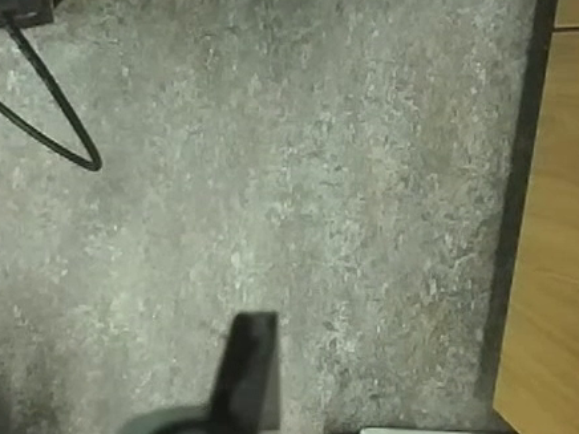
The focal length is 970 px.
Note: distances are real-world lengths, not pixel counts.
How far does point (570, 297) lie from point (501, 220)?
0.267 meters

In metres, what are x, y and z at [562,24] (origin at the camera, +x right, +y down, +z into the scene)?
(0.293, -0.207, 1.031)

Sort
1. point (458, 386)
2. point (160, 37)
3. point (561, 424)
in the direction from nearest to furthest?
point (561, 424), point (160, 37), point (458, 386)

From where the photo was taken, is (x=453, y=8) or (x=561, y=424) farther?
(x=453, y=8)

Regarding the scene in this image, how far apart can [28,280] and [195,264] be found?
0.199 m

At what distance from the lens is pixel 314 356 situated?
3.968 ft

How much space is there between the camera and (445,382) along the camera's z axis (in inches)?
48.30

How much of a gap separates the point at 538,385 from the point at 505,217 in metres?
0.268

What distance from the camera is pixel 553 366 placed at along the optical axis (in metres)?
0.970

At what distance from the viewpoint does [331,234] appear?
1187mm

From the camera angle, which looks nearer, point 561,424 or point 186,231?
point 561,424

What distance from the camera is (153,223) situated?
1174 millimetres

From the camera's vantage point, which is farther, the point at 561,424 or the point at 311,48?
the point at 311,48

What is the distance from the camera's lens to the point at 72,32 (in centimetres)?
112.7

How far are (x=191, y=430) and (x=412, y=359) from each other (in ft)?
3.688

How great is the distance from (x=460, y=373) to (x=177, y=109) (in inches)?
18.99

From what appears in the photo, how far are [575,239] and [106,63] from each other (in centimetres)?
56.3

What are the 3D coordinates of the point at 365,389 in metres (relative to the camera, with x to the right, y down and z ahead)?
(0.097, 0.217, 1.220)

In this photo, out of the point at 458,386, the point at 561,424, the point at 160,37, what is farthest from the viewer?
the point at 458,386

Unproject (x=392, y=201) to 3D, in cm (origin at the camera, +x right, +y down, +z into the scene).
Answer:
(12.7, -2.0, 118.6)

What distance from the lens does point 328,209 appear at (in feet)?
3.879

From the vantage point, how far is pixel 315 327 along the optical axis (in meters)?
1.204

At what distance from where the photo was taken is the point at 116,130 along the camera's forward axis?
1.150m
